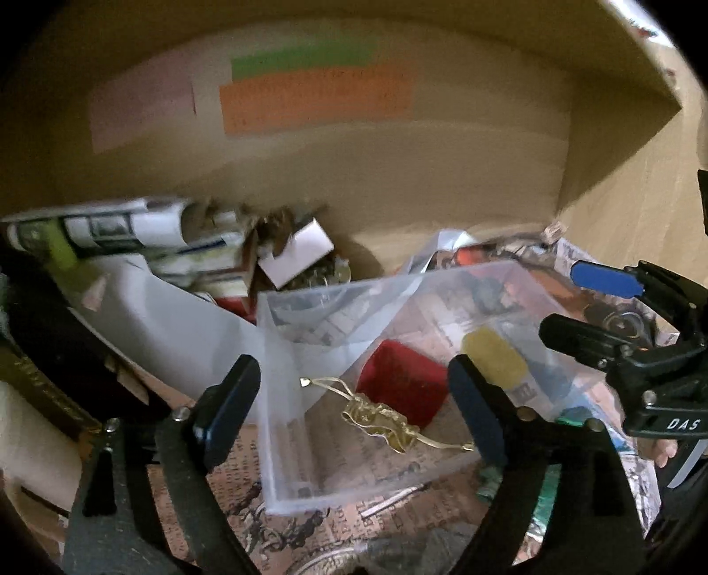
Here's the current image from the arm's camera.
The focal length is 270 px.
Q: Compared with the surface at (507, 144), is the white box at (301, 254) farther from the camera? (yes/no)
A: No
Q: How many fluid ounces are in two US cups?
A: 16 fluid ounces
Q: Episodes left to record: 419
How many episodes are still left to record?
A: There are 419 episodes left to record.
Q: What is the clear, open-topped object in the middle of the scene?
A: A plastic container
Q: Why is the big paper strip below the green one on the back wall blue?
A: It's actually orange, not blue.
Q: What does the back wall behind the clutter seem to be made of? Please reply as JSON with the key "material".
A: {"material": "wood"}
